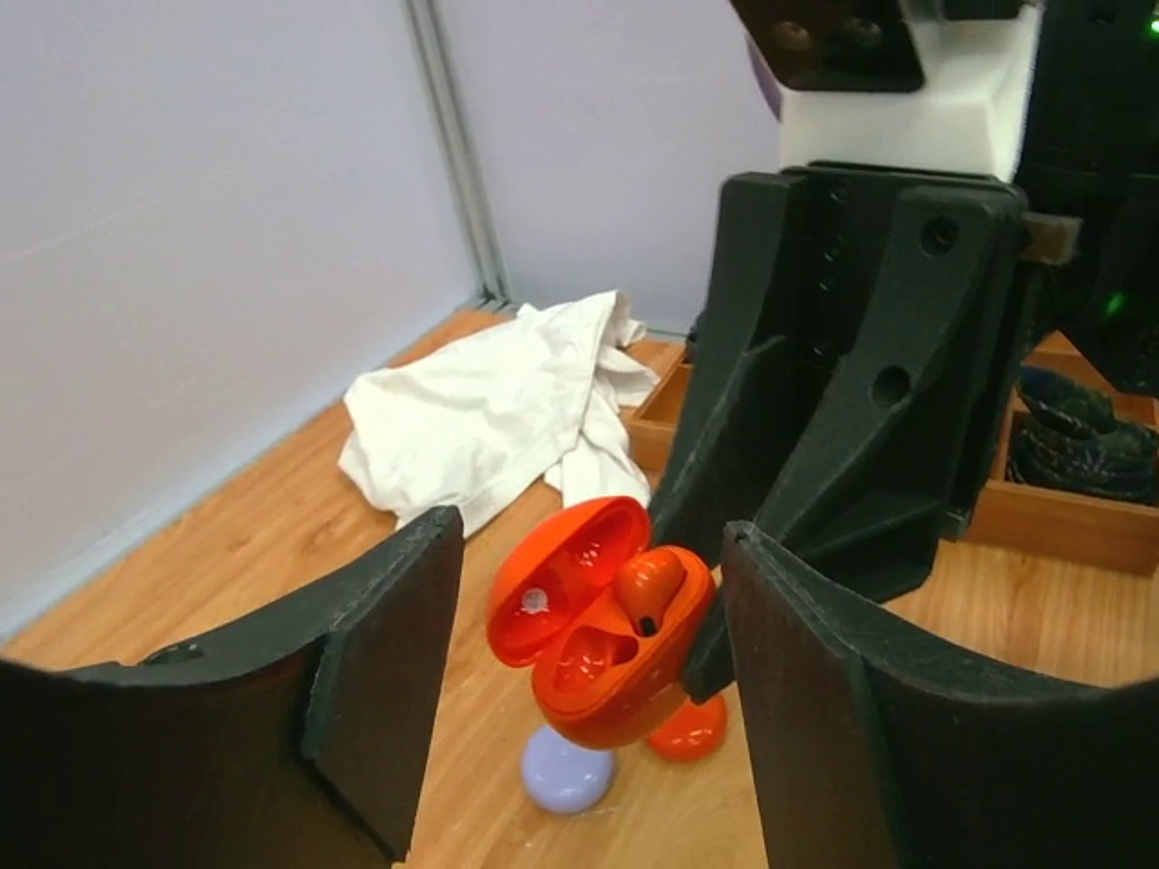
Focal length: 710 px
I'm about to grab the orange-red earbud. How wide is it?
Around 0.5 in, I'd say.
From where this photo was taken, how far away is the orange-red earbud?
Its depth is about 6.0 in.
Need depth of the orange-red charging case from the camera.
Estimated at 5.7 in.
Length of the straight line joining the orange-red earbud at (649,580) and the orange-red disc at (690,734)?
10.0 in
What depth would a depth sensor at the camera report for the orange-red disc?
It's roughly 14.6 in from the lens.
